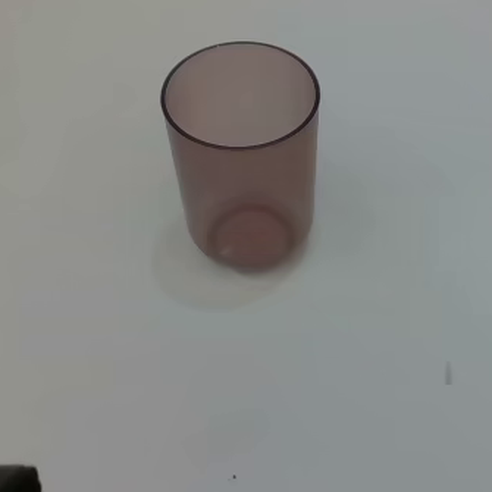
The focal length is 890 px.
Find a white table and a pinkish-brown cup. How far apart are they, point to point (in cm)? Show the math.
White table: at (8, 281), depth ≈ 46.2 cm
Pinkish-brown cup: at (241, 159), depth ≈ 39.3 cm
Difference in the image plane ≈ 13.6 cm
Depth difference = 46.2 − 39.3 = 6.9 cm
Distance = √(difference in the image plane² + depth difference²) = √(13.6² + 6.9²) = 15.3 cm
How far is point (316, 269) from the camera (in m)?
0.465
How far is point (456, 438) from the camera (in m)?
0.403
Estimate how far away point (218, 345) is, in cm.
43.5
